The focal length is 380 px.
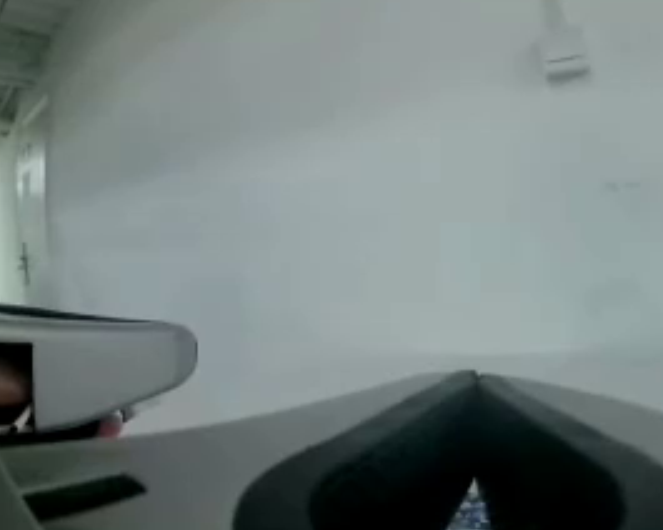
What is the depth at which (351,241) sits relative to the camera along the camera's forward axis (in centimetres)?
89.3

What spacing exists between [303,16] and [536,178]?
738 mm

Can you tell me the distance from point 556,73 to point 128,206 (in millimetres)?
1567

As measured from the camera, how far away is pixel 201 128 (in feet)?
3.930

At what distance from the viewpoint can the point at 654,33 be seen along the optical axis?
0.402 meters

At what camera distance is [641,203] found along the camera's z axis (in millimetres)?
488

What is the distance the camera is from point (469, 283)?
733 millimetres

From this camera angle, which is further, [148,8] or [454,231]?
[148,8]

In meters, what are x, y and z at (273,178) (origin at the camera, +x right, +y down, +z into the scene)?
(-0.156, -0.221, 1.017)

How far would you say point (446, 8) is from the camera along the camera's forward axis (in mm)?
646

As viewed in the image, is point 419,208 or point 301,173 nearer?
point 419,208

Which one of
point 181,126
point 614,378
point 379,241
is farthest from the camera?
point 181,126

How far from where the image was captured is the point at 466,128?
0.675 metres

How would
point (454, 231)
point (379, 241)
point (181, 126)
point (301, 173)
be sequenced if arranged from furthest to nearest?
point (181, 126) > point (301, 173) > point (379, 241) > point (454, 231)

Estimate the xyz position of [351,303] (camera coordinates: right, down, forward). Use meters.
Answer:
(0.045, 0.091, 0.915)

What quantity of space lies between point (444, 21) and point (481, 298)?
59.1 cm

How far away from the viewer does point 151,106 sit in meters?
1.389

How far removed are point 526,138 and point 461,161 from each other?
141mm

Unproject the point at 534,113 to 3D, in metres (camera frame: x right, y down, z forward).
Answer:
(0.361, -0.275, 0.582)

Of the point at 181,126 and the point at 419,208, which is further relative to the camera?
the point at 181,126

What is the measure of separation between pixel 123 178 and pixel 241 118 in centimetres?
75.8

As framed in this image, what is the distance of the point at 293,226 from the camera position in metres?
0.991

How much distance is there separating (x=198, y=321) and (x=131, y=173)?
0.672 m
